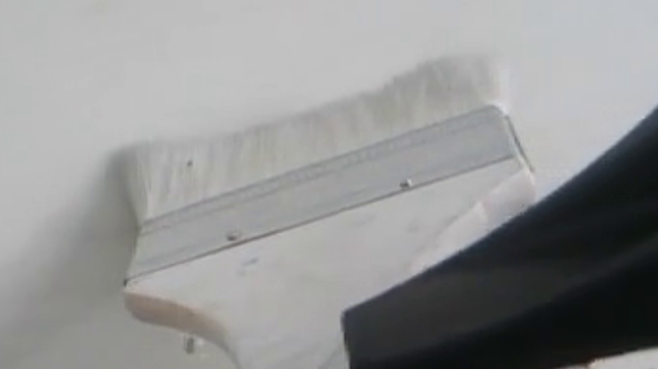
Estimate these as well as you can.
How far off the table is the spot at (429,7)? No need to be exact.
0 inches
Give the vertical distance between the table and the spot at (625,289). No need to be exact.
6 inches
